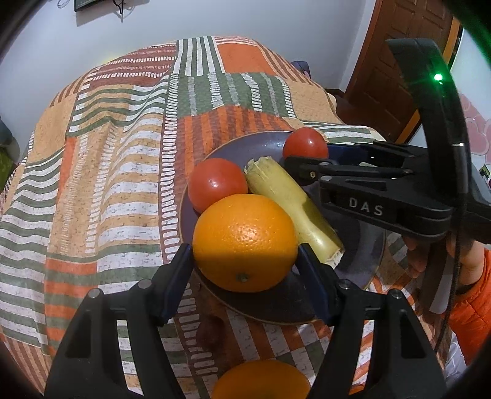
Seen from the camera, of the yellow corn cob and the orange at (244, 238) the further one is the yellow corn cob.
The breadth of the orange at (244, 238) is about 62 mm.
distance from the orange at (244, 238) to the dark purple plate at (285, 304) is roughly 71 mm
